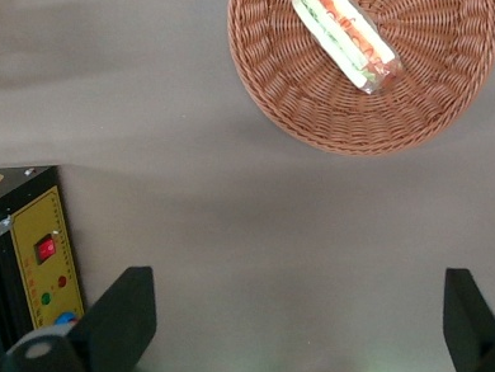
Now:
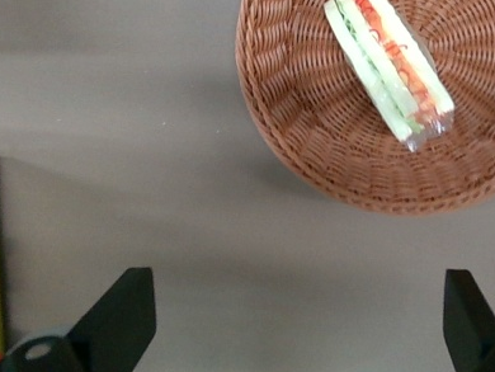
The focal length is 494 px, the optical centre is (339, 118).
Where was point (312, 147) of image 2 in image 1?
[302, 113]
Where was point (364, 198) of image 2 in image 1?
[348, 145]
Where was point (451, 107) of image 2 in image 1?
[393, 57]
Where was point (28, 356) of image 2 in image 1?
on the gripper
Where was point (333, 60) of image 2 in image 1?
[306, 43]
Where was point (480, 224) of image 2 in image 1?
[449, 156]
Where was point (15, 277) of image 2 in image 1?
[86, 261]
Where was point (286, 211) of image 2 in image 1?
[291, 171]
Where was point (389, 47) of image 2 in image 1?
[342, 22]
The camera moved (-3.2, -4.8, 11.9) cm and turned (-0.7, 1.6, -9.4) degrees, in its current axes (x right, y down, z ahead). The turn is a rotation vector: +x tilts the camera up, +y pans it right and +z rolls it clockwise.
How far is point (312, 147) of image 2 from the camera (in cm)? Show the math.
Match in image 1: (302, 113)
Lens distortion: small
With the camera's turn undone = (302, 113) rotated by (0.7, -1.6, 9.4) degrees = (290, 100)
Disparity in y = 100 - 147 = -47 px
Pixels from centre = 100 - 118 = -18 px
Depth = (focal length * move down - pixels from centre * move ahead) / disparity = (494 * (-4.8) - (-18) * 11.9) / (-47) = (-2371.2 - (-214.2)) / (-47) = -2157 / (-47) = 45.9 cm
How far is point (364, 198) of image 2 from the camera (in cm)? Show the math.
Match in image 1: (348, 145)
Lens distortion: small
With the camera's turn undone = (348, 145) rotated by (0.7, -1.6, 9.4) degrees = (330, 139)
Disparity in y = 139 - 198 = -59 px
Pixels from centre = 139 - 118 = 21 px
Depth = (focal length * move down - pixels from centre * move ahead) / disparity = (494 * (-4.8) - 21 * 11.9) / (-59) = (-2371.2 - 249.9) / (-59) = -2621.1 / (-59) = 44.4 cm
